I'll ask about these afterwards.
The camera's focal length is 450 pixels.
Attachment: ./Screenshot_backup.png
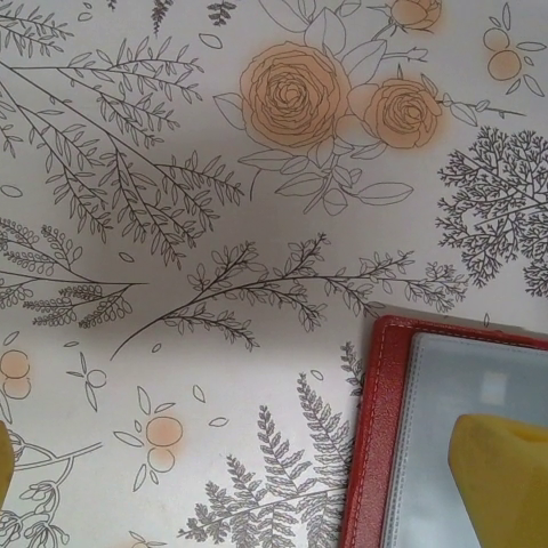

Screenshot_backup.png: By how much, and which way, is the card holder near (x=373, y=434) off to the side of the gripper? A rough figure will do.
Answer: The off-center distance of the card holder near (x=373, y=434) from the gripper centerline is 51 mm to the right.
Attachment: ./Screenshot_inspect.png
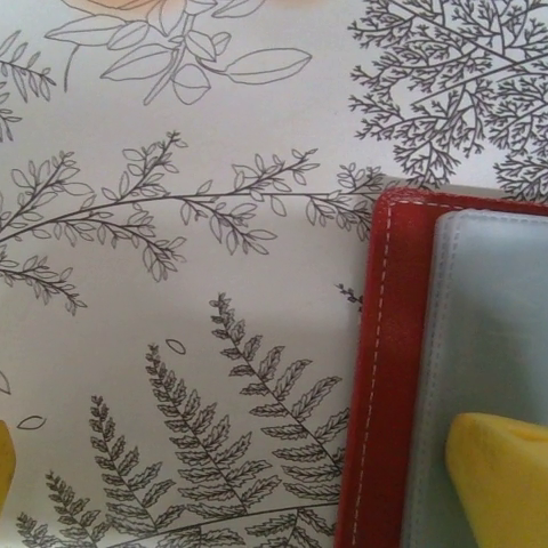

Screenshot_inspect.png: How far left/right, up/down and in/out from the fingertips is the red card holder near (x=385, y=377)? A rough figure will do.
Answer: Along the gripper's own axes, the red card holder near (x=385, y=377) is offset from the fingertips by 34 mm to the right, 9 mm up and 9 mm forward.
